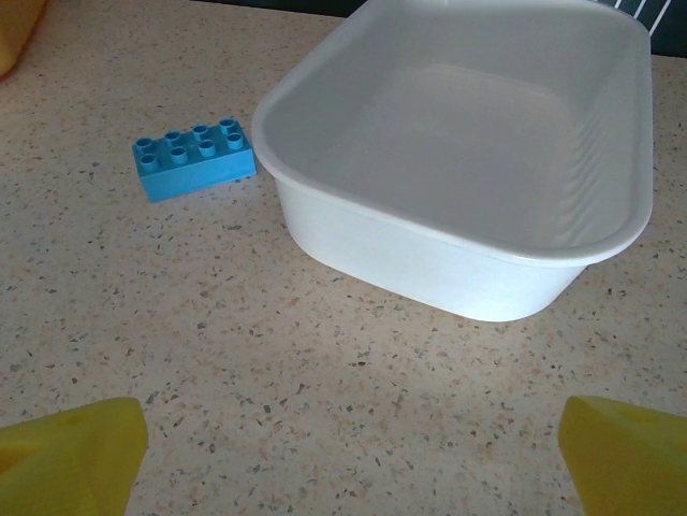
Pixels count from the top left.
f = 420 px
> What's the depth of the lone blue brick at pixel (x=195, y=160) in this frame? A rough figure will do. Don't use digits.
Nine inches.
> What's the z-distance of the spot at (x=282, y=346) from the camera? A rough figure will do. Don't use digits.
Seven inches.
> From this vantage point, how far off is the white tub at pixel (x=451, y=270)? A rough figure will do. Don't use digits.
Six inches.
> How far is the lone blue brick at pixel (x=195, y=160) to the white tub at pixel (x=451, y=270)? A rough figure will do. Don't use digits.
Six inches.
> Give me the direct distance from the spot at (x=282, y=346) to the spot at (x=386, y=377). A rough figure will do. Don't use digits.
Two inches.
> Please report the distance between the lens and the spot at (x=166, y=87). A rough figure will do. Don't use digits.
Twelve inches.
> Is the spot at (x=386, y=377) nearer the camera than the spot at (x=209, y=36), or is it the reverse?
The spot at (x=386, y=377).
